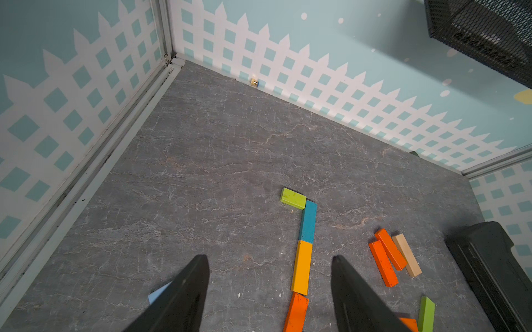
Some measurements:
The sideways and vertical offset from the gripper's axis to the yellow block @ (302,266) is 6.8 cm to the right and 26.1 cm down.
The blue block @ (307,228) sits 41.7 cm from the camera.
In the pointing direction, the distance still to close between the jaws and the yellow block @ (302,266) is 18.3 cm.
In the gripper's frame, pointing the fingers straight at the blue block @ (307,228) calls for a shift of 8.8 cm to the right and 22.7 cm down.
